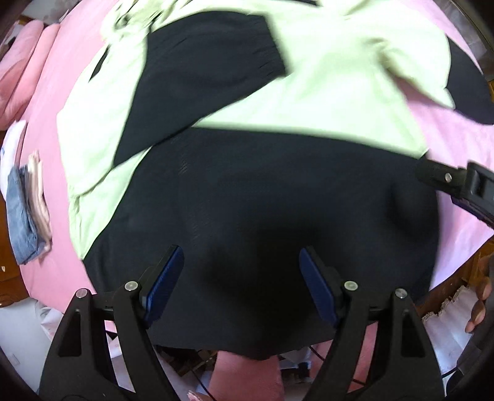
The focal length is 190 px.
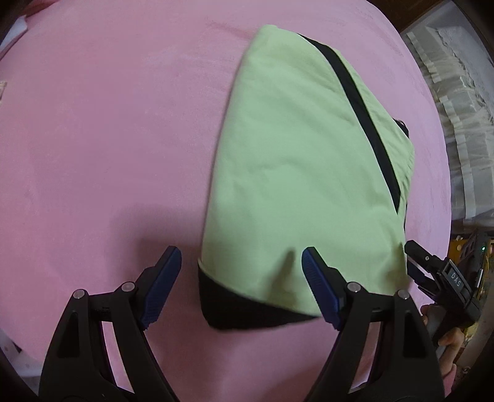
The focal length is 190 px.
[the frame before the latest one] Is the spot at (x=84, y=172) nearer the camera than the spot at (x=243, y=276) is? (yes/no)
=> No.
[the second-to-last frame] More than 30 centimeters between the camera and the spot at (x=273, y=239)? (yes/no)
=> No.
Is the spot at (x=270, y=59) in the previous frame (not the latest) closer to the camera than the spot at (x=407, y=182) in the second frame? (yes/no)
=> Yes.
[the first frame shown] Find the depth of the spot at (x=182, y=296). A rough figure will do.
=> About 20 centimeters.
